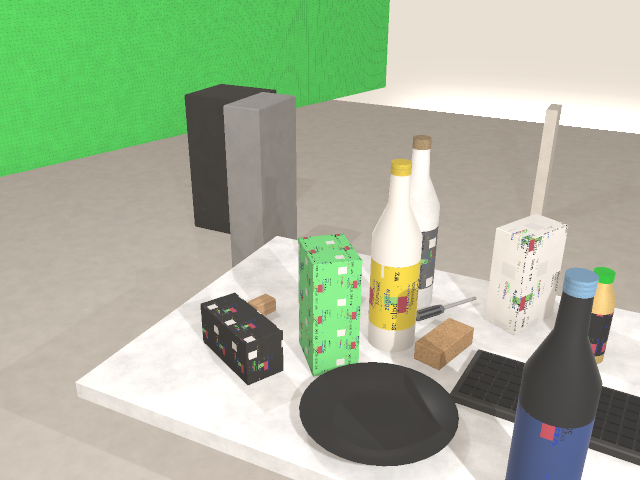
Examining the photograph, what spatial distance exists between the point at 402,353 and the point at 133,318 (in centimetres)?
157.9

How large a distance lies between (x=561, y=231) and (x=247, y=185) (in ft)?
4.89

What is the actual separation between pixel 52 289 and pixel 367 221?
58.44 inches

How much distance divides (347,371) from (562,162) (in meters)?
3.60

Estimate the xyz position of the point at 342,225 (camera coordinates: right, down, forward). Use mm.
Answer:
(111, -71, 3169)

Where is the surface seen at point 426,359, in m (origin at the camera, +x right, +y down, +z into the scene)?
(0.163, 0.182, 0.984)

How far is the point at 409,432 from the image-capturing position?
0.84 m

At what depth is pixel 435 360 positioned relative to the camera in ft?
3.19

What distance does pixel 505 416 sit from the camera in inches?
34.21

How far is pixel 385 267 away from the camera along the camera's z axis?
96.2 centimetres

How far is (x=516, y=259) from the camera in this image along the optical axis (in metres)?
1.02

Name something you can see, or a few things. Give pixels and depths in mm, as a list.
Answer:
- box (329, 301): 912 mm

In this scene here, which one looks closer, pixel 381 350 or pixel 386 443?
pixel 386 443

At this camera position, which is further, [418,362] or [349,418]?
[418,362]

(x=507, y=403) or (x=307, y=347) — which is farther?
(x=307, y=347)

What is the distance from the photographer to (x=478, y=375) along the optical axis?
36.84 inches

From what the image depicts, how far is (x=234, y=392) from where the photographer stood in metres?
0.92

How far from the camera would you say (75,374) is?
6.734 ft
